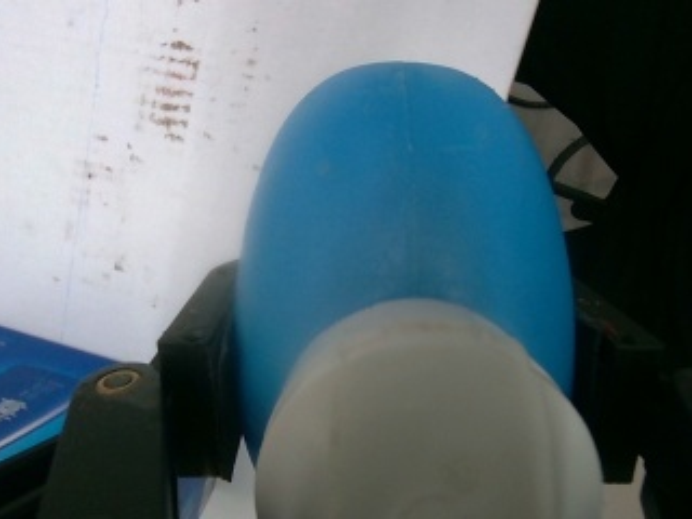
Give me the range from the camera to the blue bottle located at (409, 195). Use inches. 2.6
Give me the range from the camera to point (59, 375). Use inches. 14.0
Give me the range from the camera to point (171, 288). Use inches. 15.2
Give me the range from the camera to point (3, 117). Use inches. 14.5
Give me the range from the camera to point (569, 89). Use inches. 19.5
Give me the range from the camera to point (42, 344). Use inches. 15.5
